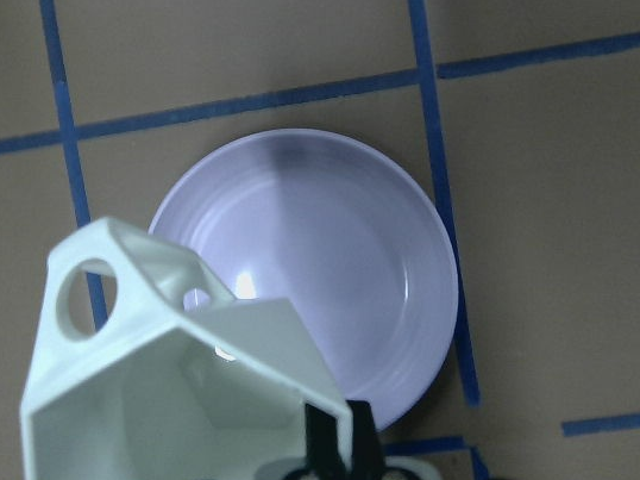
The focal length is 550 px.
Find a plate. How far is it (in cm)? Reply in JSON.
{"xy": [332, 240], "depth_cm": 35.7}
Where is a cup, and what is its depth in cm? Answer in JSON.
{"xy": [155, 393], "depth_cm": 18.4}
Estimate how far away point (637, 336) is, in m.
0.35
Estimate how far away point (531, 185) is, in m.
0.35
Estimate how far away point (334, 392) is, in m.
0.15
